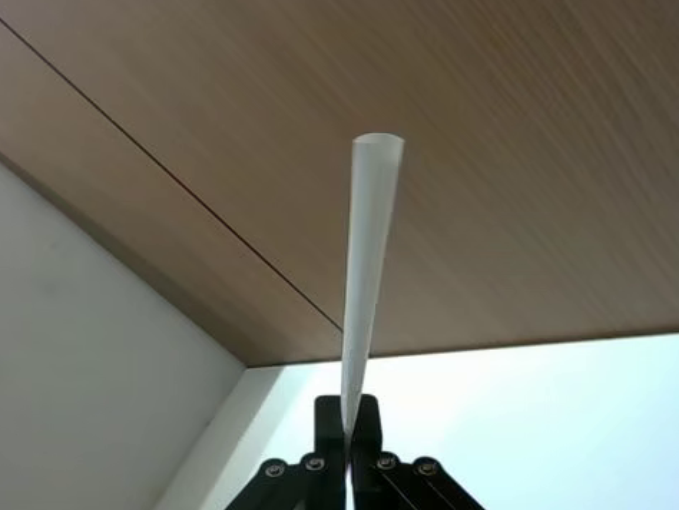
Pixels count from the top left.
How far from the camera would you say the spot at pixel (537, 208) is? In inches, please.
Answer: 15.8 inches or so.
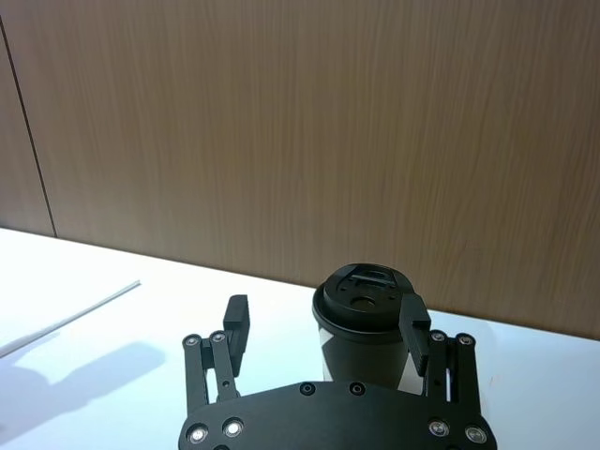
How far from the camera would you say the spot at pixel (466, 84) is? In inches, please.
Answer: 14.1 inches or so.
